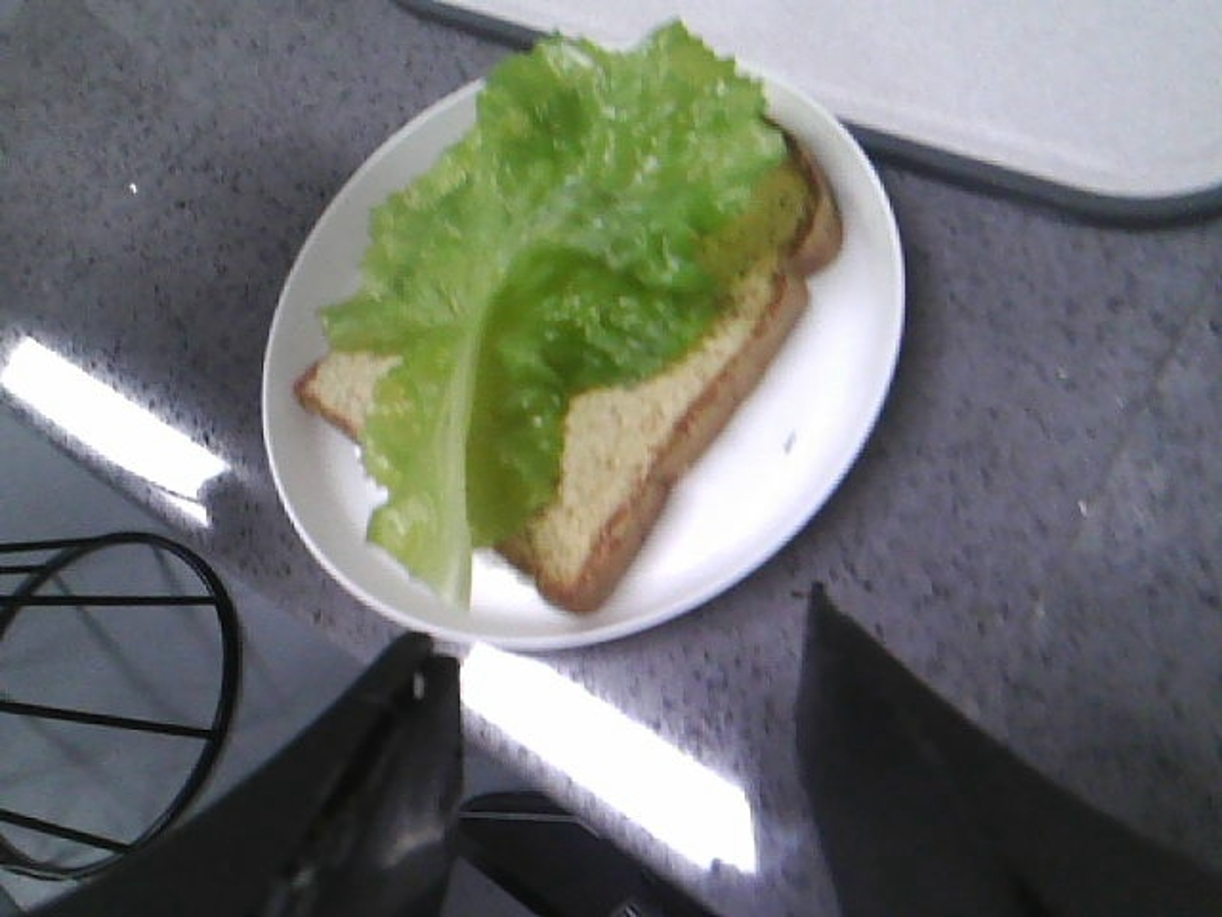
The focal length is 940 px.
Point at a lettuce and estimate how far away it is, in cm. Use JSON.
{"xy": [541, 272], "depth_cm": 23.9}
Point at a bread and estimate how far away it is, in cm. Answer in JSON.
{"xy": [634, 438], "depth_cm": 23.5}
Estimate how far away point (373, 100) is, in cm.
34.1
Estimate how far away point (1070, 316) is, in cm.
23.5
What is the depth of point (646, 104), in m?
0.247
